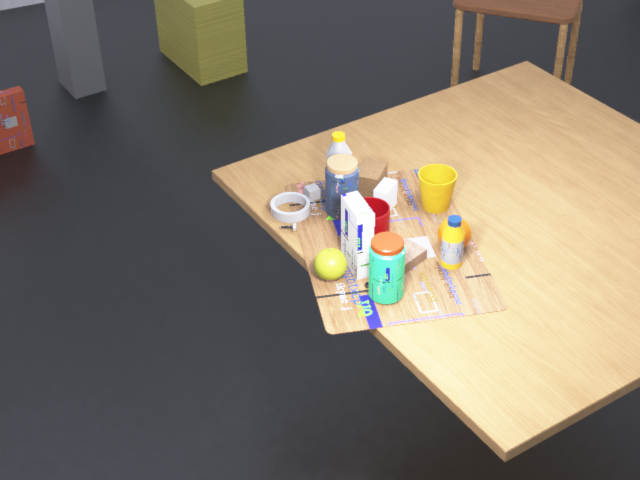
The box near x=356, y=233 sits 217 centimetres from the camera.
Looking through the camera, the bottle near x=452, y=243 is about 222 centimetres away.
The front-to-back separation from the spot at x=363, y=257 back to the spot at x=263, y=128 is 173 centimetres.
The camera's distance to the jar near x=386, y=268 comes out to 211 centimetres.
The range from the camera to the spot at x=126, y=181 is 366 centimetres.
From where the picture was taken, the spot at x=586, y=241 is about 234 centimetres away.
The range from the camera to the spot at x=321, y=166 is 261 centimetres.
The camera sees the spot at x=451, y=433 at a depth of 269 centimetres.
